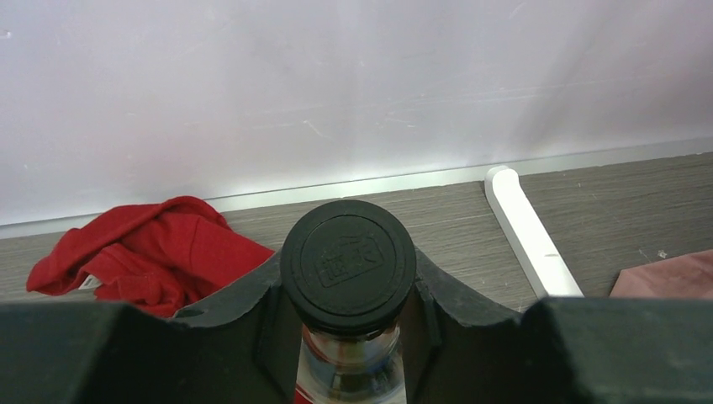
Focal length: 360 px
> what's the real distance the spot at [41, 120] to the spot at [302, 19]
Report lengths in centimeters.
Close to 21.1cm.
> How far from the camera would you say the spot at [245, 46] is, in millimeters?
Somewhere near 242mm.
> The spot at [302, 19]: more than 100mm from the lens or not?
yes
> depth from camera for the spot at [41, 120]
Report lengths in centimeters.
I'd estimate 26.8cm.
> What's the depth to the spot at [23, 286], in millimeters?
I'd say 329mm.
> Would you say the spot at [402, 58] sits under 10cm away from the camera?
no
